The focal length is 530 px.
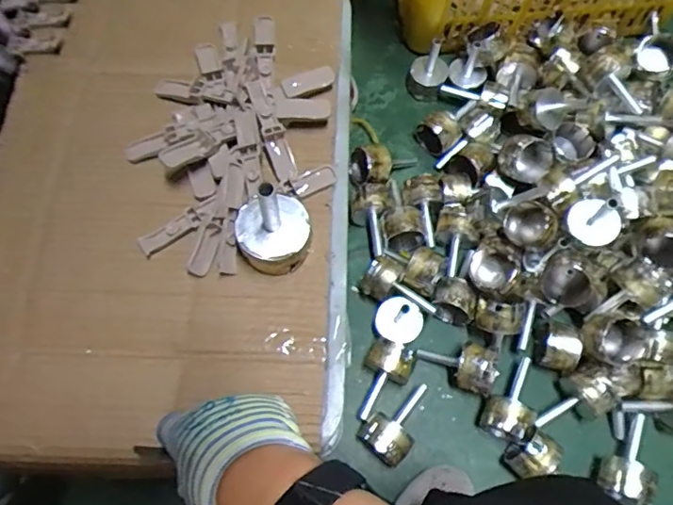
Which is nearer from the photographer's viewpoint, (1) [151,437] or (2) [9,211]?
(1) [151,437]

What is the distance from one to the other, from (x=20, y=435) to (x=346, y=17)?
0.51 meters

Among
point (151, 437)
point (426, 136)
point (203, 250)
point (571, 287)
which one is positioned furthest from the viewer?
point (426, 136)

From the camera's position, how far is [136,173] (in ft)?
1.67

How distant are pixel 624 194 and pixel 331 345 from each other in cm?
48.5

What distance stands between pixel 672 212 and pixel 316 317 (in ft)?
1.73

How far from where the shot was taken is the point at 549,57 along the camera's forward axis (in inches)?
31.36

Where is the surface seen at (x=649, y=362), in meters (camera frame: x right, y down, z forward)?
(0.405, 0.142, 0.678)

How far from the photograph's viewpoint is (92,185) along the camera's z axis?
49.9 cm

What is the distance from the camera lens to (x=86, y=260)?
0.47m

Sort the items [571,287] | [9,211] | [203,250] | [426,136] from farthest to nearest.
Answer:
[426,136] → [571,287] → [9,211] → [203,250]

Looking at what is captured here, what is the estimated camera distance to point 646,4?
87.2 cm

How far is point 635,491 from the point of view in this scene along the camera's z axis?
0.64 m

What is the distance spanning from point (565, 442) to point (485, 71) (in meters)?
0.58

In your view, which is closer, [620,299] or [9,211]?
[9,211]

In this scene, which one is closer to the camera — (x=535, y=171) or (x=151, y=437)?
(x=151, y=437)

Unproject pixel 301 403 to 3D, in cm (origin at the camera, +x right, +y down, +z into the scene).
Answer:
(-2.9, 12.3, 42.6)

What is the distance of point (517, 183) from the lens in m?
0.77

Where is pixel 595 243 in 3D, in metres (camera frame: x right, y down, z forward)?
(0.331, -0.011, 0.671)

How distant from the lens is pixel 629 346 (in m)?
0.67

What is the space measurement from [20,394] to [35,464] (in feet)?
0.19

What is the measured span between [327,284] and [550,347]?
37.8cm

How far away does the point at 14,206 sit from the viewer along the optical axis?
0.52m
